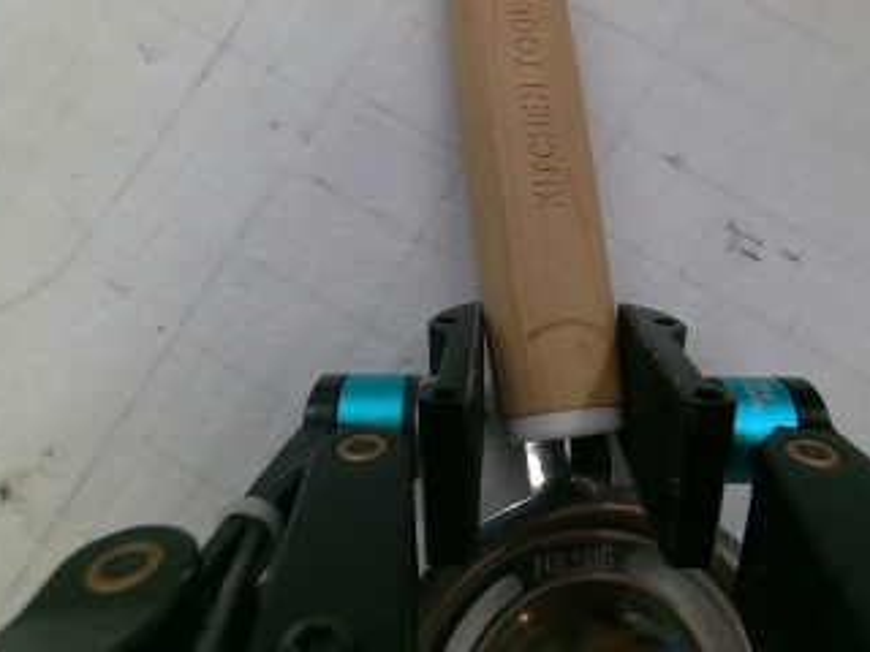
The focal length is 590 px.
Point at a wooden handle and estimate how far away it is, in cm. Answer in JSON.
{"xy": [536, 175], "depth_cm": 9.1}
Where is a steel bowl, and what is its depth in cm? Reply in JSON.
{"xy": [585, 612], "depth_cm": 8.4}
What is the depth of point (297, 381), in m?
0.11
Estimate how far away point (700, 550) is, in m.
0.07
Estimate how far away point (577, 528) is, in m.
0.08
